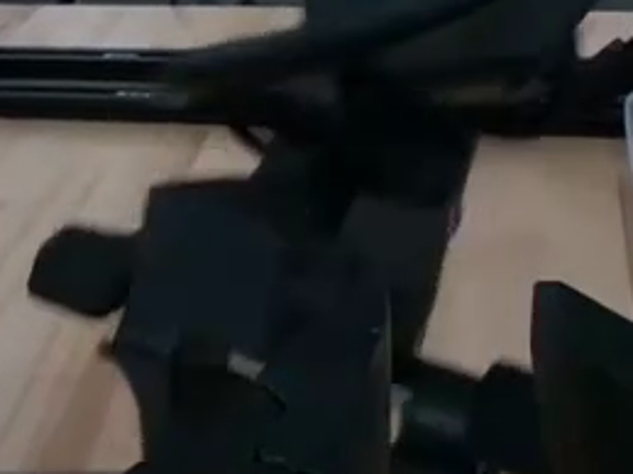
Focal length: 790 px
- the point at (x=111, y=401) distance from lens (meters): 0.406
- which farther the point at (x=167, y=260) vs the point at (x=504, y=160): point at (x=504, y=160)
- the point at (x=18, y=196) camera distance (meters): 0.542
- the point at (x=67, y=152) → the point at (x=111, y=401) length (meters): 0.234
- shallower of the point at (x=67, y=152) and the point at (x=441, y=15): point at (x=441, y=15)
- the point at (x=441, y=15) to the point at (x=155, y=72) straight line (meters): 0.490
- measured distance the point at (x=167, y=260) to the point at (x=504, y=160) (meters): 0.364
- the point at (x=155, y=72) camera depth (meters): 0.623
